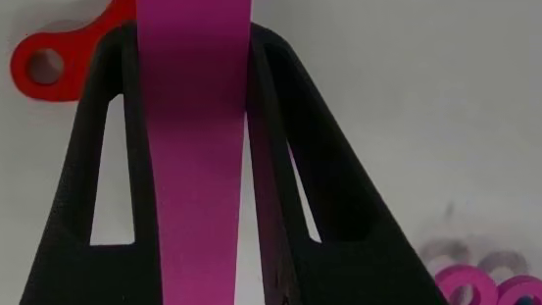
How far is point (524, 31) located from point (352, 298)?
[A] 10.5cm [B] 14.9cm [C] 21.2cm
[B]
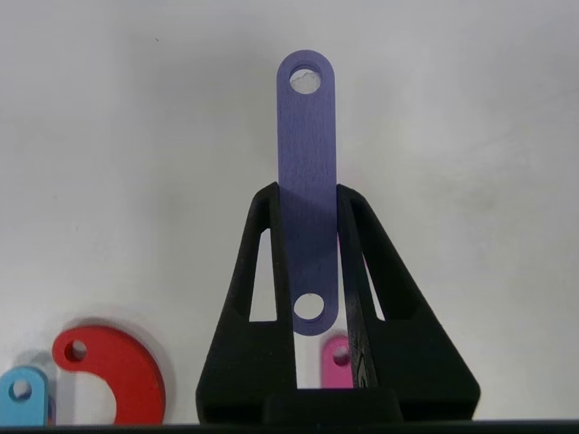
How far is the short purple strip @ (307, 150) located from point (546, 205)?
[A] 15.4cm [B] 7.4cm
[A]
